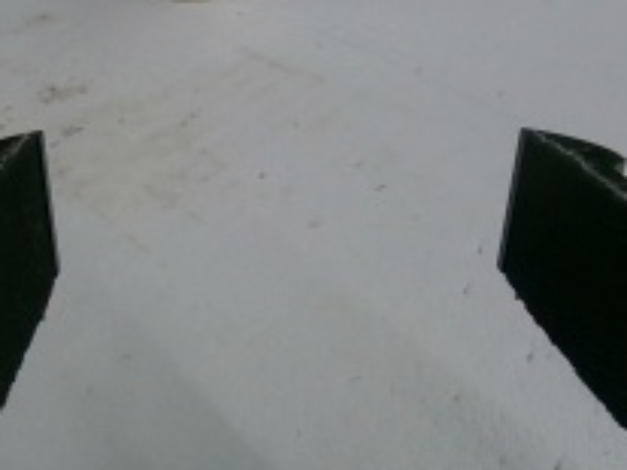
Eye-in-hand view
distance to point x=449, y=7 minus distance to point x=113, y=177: 11 cm
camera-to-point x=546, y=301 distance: 11 cm
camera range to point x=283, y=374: 19 cm
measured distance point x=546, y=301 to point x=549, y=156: 2 cm
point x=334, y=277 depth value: 22 cm
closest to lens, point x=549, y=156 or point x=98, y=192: Point x=549, y=156
